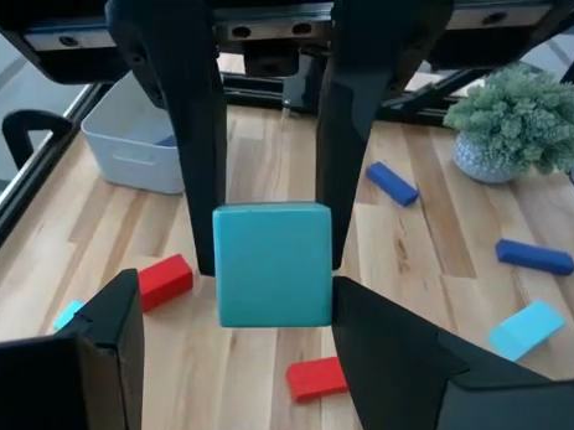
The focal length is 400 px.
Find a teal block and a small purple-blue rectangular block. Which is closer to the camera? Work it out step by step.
Teal block: pixel (272, 236), depth ~ 9.8 cm
Small purple-blue rectangular block: pixel (393, 185), depth ~ 52.9 cm
Depths: 9.8 < 52.9
Closer to the camera: teal block
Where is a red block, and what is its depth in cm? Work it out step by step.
Pixel: (315, 377)
Edge pixels: (311, 360), (320, 395)
Size in pixels = sqrt((320 - 311)**2 + (395 - 360)**2) = 36 px
Actual size ~ 3.0 cm
Distance from the camera = focal length * actual size / size in pixels = 400 * 3.0 / 36 = 33.3 cm
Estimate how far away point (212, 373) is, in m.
0.36
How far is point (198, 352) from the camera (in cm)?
37.8
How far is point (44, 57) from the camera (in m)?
0.15
